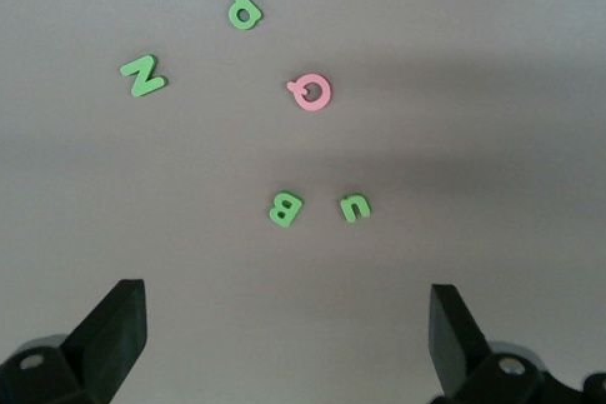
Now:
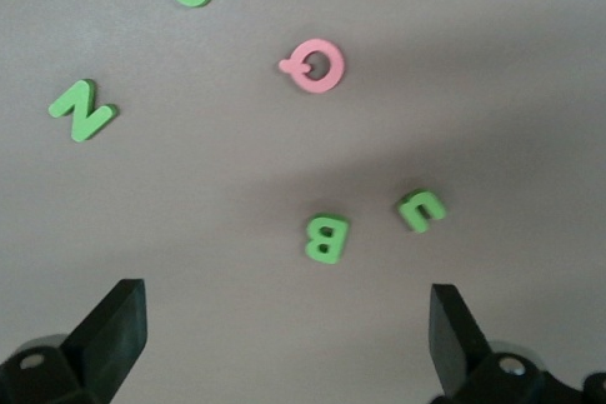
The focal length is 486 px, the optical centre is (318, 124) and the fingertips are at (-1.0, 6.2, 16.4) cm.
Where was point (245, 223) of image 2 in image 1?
[232, 183]
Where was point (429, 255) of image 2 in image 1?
[352, 238]
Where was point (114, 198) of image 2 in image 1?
[147, 141]
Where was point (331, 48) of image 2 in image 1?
[325, 83]
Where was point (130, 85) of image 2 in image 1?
[181, 68]
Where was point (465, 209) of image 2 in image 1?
[386, 214]
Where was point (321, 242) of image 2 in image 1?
[281, 210]
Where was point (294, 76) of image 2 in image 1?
[295, 95]
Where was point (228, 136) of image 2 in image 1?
[238, 122]
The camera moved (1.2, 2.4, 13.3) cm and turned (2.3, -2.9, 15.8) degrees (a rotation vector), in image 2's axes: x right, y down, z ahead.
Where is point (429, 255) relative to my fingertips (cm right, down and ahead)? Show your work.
In image 1: (352, 238)
Lens distortion: small
Corrected for the turn = (352, 238) rotated by (-2.3, 2.9, -15.8) degrees = (410, 242)
Disparity in x = 410 − 429 = -19 px
Pixels from centre = 410 − 318 = 92 px
Depth = (focal length × move right − pixels from centre × move ahead) ÷ disparity = (486 × 1.2 − 92 × 13.3) ÷ (-19) = (583.2 − 1223.6) ÷ (-19) = -640.4 ÷ (-19) = 33.7 cm
Right of the camera = (x − centre x) × depth ÷ focal length = (429 − 318) × 33.7 ÷ 486 = 7.7 cm
Down from the camera = (y − centre y) × depth ÷ focal length = (255 − 124) × 33.7 ÷ 486 = 9.1 cm
Offset = (right, down, depth) − fingertips = (7.7, 9.1, 33.7) − (-1.0, 6.2, 16.4) = (8.7, 2.9, 17.3) cm
Between the fingers? no
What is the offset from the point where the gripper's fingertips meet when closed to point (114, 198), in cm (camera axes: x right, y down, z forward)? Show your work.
In image 1: (147, 141)
Lens distortion: small
Corrected for the turn = (147, 141) rotated by (-2.3, 2.9, -15.8) degrees = (187, 202)
Disparity in x = 187 − 114 = 73 px
Pixels from centre = 187 − 318 = -131 px
Depth = (focal length × move right − pixels from centre × move ahead) ÷ disparity = (486 × 1.2 − (-131) × 13.3) ÷ 73 = (583.2 − (-1742.3)) ÷ 73 = 2325.5 ÷ 73 = 31.9 cm
Right of the camera ≈ -13.5 cm
Down from the camera ≈ 4.9 cm
Offset = (right, down, depth) − fingertips = (-13.5, 4.9, 31.9) − (-1.0, 6.2, 16.4) = (-12.5, -1.3, 15.5) cm
Between the fingers? no
